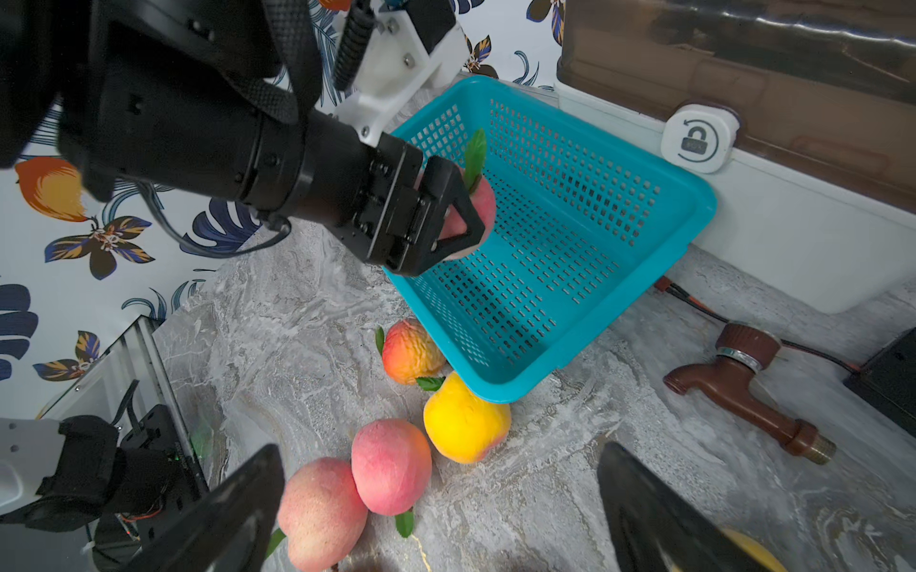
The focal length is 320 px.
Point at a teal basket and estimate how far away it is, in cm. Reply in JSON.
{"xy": [602, 213], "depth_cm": 37.6}
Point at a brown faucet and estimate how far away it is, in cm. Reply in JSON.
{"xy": [745, 346], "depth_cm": 27.2}
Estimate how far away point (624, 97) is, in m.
0.298
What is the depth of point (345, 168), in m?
0.183
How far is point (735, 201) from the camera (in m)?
0.278
